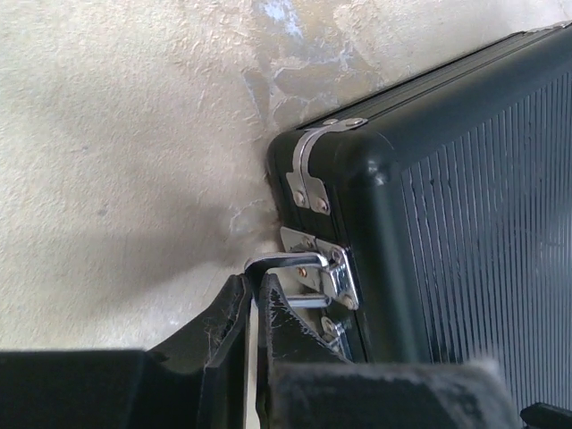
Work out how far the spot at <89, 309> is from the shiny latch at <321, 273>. The distance of the spot at <89, 309> from the shiny latch at <321, 273> is about 3.4 inches.
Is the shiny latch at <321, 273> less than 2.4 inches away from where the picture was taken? No
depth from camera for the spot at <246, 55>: The image puts the spot at <246, 55> at a depth of 6.1 inches.
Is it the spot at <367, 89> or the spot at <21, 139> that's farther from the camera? Comparing the spot at <367, 89> with the spot at <21, 139>, the object at greater depth is the spot at <367, 89>.
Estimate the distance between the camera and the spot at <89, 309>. The camera sees the spot at <89, 309> at a depth of 5.4 inches.
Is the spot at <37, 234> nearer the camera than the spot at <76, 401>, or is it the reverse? Comparing the spot at <37, 234> with the spot at <76, 401>, the nearer to the camera is the spot at <76, 401>.
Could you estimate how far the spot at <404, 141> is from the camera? The range from the camera to the spot at <404, 141> is 5.0 inches.
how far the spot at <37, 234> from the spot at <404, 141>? The spot at <37, 234> and the spot at <404, 141> are 4.9 inches apart.
